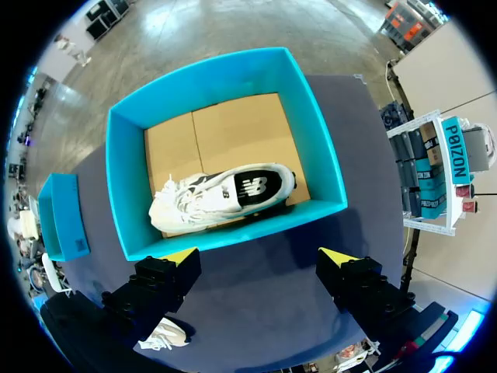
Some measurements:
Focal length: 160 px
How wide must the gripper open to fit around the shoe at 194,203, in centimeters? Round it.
The shoe at 194,203: about 7 cm.

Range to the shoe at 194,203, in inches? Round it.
It's roughly 10 in from the lens.

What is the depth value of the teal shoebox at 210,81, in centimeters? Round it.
Close to 26 cm.

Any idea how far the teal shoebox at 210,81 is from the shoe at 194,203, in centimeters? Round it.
Just about 23 cm.

